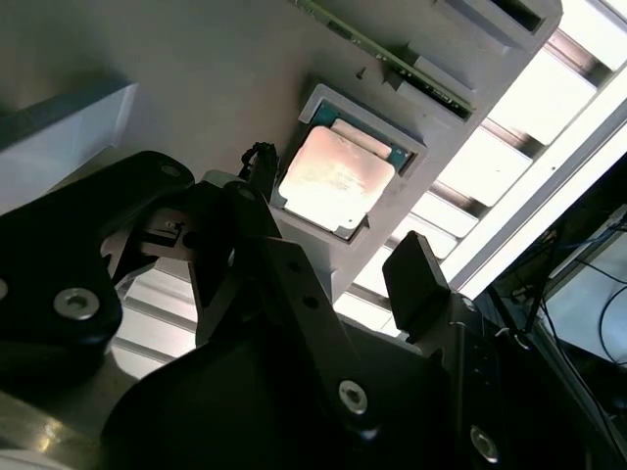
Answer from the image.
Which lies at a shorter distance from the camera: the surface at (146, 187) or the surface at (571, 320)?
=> The surface at (146, 187).
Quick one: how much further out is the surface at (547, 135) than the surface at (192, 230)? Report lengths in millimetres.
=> 81 mm.
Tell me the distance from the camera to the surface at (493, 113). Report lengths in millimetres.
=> 180 mm.
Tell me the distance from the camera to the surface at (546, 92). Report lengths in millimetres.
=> 175 mm.
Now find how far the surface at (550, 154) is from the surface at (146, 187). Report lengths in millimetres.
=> 188 mm.
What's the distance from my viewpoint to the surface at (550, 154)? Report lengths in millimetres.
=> 191 mm.
